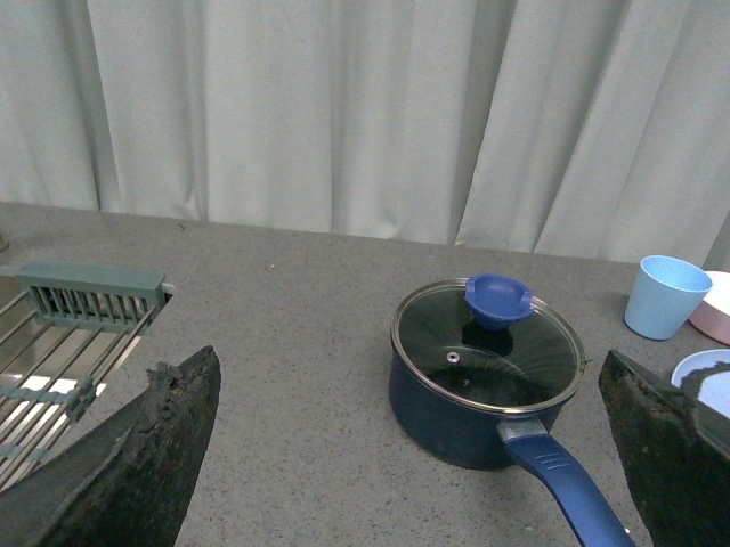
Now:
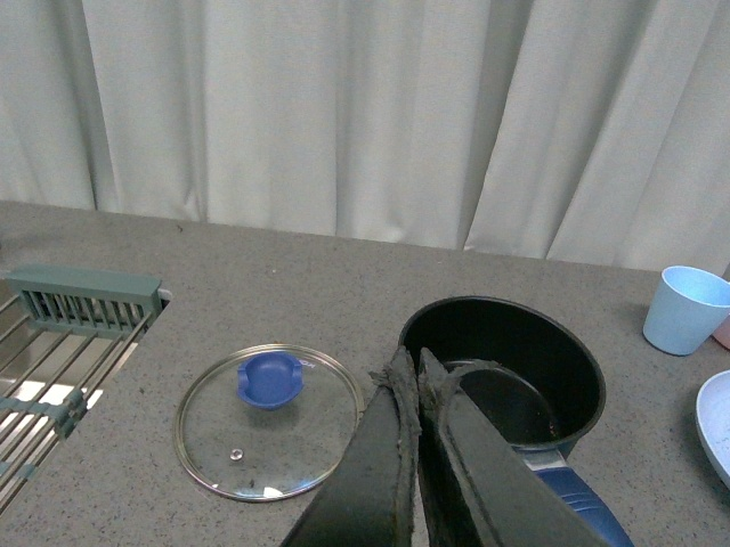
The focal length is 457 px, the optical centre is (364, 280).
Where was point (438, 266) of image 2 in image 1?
[430, 260]
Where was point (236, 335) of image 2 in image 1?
[237, 325]
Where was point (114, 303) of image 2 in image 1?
[119, 298]
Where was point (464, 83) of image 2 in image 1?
[452, 85]
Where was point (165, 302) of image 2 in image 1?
[169, 296]
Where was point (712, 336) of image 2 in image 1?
[688, 321]
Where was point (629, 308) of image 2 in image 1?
[612, 297]
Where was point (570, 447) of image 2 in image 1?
[552, 418]
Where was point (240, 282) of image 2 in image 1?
[240, 276]
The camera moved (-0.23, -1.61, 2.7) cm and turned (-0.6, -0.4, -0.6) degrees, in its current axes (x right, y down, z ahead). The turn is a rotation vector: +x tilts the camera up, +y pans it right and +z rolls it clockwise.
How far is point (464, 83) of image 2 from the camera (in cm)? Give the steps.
Same point in image 1: (452, 85)
Lens distortion: small
Corrected for the turn = (452, 85) rotated by (0.6, 0.4, 0.6) degrees = (458, 80)
Disparity in x = 458 - 464 = -6 px, too small to triangulate
Depth ≈ 55.2 cm
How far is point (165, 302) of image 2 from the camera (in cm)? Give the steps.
Same point in image 1: (169, 296)
Lens distortion: small
Corrected for the turn = (169, 296) rotated by (0.6, 0.4, 0.6) degrees = (173, 289)
Disparity in y = 289 - 302 = -13 px
Pixels from centre = 289 - 280 = 9 px
Depth = (focal length × move down - pixels from centre × move ahead) / disparity = (457 × (-1.61) - 9 × 2.7) / (-13) = (-735.77 - 24.3) / (-13) = -760.07 / (-13) = 58.5 cm
